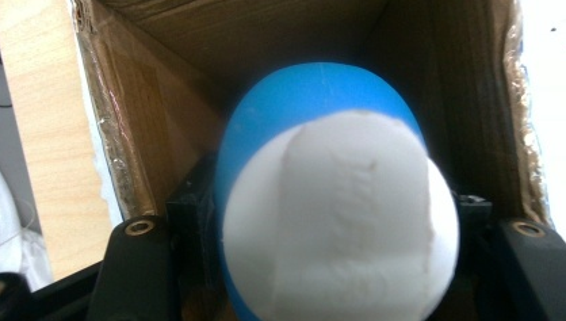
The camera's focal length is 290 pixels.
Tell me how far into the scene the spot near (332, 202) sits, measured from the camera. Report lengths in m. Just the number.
0.062
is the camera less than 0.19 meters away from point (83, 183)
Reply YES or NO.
NO
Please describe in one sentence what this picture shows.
A smooth, rounded blue and white object is positioned between the black fingers of a gripper, with an open cardboard box around it and a light wooden surface visible to the left.
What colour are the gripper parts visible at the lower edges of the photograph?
Black
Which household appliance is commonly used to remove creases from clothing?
An iron
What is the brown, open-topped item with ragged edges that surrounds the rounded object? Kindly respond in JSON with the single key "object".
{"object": "cardboard box"}
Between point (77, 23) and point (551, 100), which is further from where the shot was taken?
point (551, 100)
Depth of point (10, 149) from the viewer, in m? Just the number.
0.995
